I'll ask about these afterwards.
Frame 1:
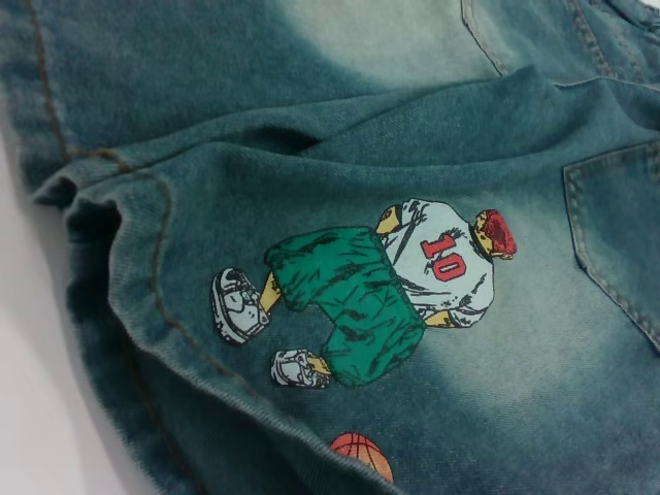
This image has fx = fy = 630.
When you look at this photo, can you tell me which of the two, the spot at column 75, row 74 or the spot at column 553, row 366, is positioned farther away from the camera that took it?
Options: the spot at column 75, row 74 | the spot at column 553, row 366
the spot at column 553, row 366
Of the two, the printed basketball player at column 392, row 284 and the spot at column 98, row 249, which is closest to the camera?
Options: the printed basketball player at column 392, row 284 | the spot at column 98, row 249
the spot at column 98, row 249
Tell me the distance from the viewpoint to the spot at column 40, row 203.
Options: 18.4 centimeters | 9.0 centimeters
18.4 centimeters
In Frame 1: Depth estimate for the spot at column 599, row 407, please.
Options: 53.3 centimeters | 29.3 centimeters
29.3 centimeters
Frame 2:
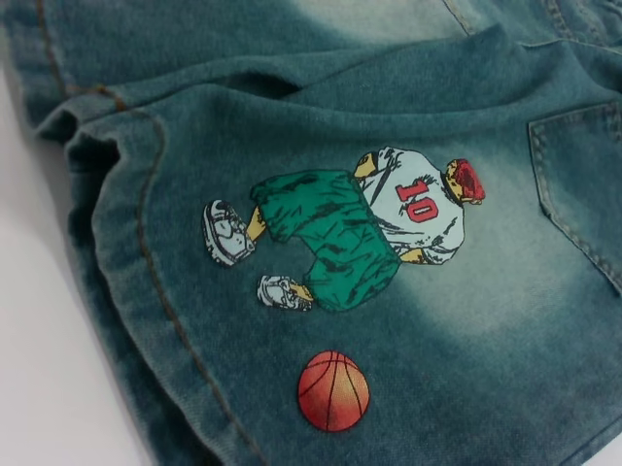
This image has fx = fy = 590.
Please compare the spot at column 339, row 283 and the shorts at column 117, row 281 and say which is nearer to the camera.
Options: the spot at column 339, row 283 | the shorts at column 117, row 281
the shorts at column 117, row 281
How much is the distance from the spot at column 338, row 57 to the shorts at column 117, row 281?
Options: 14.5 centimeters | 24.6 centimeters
14.5 centimeters
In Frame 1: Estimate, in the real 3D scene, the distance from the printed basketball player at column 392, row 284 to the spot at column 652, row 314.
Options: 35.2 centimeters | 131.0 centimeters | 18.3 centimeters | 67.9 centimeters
18.3 centimeters
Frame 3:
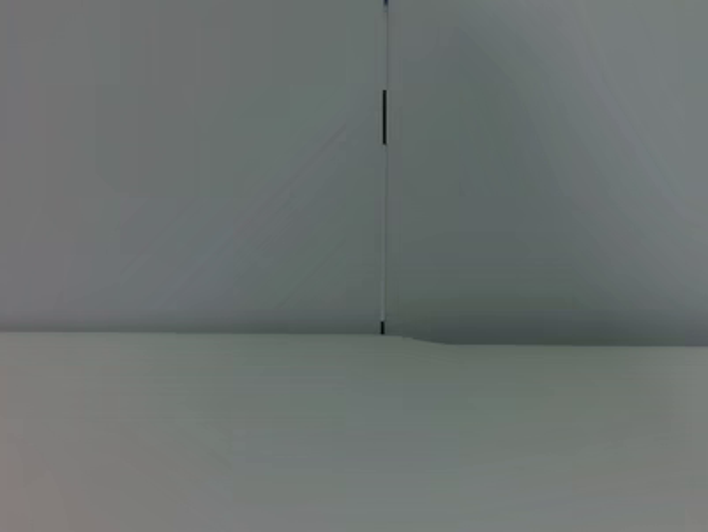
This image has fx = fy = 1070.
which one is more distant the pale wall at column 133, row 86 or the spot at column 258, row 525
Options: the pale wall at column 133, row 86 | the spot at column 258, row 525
the pale wall at column 133, row 86
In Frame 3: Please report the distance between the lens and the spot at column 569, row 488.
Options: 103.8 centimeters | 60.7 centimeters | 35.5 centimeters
60.7 centimeters
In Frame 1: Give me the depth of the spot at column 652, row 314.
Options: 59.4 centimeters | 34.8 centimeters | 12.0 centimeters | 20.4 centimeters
34.8 centimeters
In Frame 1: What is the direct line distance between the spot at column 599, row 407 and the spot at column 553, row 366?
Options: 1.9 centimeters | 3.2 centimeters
3.2 centimeters
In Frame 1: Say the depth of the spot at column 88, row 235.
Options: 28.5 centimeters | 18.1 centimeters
18.1 centimeters
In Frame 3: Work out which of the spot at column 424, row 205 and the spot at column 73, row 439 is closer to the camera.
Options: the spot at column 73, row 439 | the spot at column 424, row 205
the spot at column 73, row 439
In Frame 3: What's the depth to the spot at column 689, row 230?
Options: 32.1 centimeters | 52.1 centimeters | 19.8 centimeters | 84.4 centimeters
84.4 centimeters
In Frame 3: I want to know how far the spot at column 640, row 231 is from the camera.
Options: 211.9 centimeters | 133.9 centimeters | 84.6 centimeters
84.6 centimeters
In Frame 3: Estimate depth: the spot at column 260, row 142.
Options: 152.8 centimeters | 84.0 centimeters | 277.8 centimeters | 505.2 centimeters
84.0 centimeters
